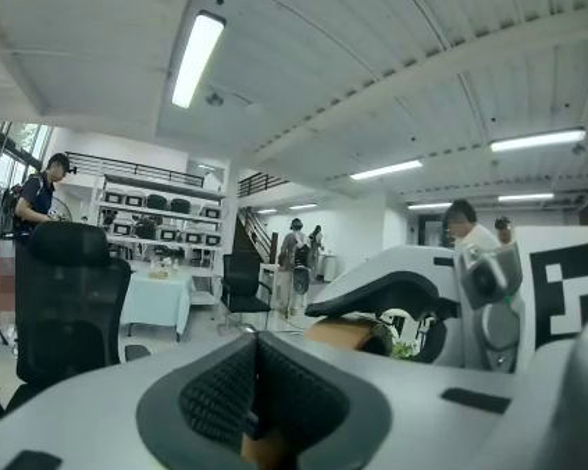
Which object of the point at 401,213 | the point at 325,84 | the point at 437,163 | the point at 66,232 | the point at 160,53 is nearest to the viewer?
the point at 66,232

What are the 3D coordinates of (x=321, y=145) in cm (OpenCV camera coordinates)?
(48.4, -146.8, 332.3)

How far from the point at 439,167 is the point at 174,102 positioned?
4.43 meters

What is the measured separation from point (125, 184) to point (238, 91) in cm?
205.2

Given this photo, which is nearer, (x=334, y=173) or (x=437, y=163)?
(x=437, y=163)

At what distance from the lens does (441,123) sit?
7.720 ft

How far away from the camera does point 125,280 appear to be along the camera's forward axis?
2.343 feet

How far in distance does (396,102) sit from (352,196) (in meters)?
3.21

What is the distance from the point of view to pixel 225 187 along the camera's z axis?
3.50 metres

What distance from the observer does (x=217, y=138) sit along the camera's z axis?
10.462 feet

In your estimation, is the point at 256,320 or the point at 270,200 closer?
the point at 256,320

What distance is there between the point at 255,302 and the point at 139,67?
2.93 metres

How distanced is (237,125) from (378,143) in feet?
7.22

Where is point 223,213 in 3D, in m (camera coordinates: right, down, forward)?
(-1.117, -0.346, 3.175)

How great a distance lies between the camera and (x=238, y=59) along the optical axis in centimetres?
159.9

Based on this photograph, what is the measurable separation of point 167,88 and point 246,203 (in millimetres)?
4217

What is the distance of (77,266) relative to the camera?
0.57 meters

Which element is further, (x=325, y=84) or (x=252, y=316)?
(x=252, y=316)

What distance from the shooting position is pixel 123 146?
5.51m

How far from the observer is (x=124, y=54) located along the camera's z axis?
1218 mm

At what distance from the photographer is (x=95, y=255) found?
61.7 centimetres

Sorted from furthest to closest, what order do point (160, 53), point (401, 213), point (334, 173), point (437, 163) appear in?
point (401, 213)
point (334, 173)
point (437, 163)
point (160, 53)

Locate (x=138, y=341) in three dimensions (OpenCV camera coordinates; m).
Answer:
(-1.553, 1.121, 1.647)
